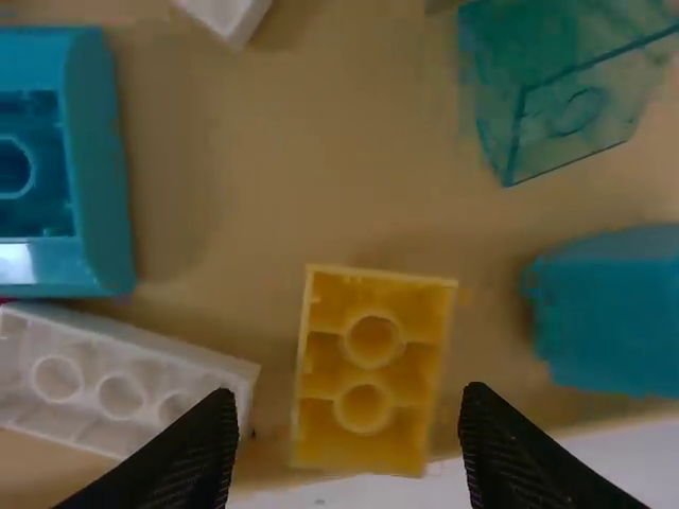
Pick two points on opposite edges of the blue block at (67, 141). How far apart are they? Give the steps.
Physical span ≈ 5.9 cm
Opposite edges: (67, 28), (67, 297)
Span in the image = 297 - 28 = 269 px
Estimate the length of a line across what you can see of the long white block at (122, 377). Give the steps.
Physical span ≈ 3.5 cm
Opposite edges: (102, 454), (135, 328)
Span in the image = √((135 - 102)² + (454 - 328)²) = 130 px
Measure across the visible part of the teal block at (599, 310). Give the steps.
Physical span ≈ 3.9 cm
Opposite edges: (599, 235), (599, 391)
Span in the image = 391 - 235 = 156 px
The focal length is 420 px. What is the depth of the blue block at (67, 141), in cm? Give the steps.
Depth = focal length · physical span / span in the image = 420 · 5.9 / 269 = 9.2 cm
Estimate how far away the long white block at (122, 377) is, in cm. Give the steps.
Depth = focal length · physical span / span in the image = 420 · 3.5 / 130 = 11.3 cm
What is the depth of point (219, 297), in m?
0.114
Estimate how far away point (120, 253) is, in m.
0.102
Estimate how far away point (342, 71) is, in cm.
10.4
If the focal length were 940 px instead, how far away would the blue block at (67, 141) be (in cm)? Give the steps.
Depth = focal length · physical span / span in the image = 940 · 5.9 / 269 = 20.6 cm
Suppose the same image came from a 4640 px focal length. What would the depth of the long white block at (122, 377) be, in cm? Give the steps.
Depth = focal length · physical span / span in the image = 4640 · 3.5 / 130 = 124.9 cm
